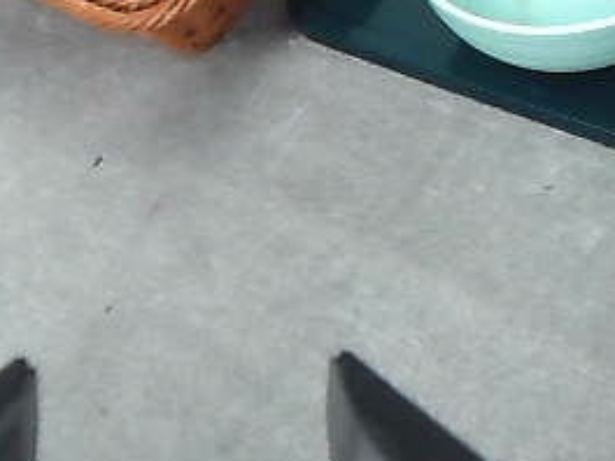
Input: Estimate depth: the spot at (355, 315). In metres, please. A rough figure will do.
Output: 0.40 m
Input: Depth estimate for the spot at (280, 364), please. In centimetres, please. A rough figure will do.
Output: 40 cm
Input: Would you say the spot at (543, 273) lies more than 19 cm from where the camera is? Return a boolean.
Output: true
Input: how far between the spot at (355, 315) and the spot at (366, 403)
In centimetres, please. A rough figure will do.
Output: 29 cm
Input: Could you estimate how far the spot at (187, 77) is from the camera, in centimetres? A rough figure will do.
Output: 48 cm
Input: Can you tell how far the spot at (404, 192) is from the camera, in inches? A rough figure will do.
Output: 17 in
